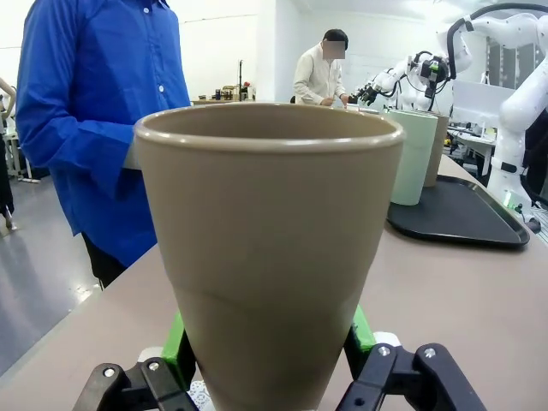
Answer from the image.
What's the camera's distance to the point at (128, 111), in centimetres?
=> About 48.2 cm from the camera.
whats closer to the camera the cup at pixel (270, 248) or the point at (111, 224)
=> The nearer one is the cup at pixel (270, 248).
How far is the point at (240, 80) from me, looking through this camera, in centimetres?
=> Looks like 414.5 cm.
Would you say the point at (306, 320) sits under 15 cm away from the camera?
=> yep
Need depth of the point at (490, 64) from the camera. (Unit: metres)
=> Depth: 4.110 m.
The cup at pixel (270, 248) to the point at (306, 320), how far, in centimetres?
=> Roughly 2.7 cm in a straight line.
